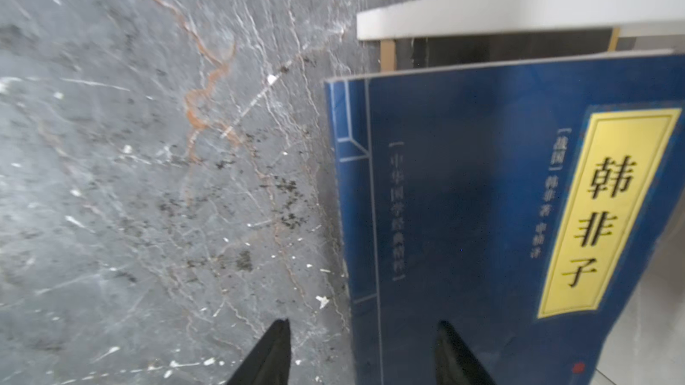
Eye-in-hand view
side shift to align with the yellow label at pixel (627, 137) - 0.094 m to the right
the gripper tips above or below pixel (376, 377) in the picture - Above
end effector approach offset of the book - 0.026 m
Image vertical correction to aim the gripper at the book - Up
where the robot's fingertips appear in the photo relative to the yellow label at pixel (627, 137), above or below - Below
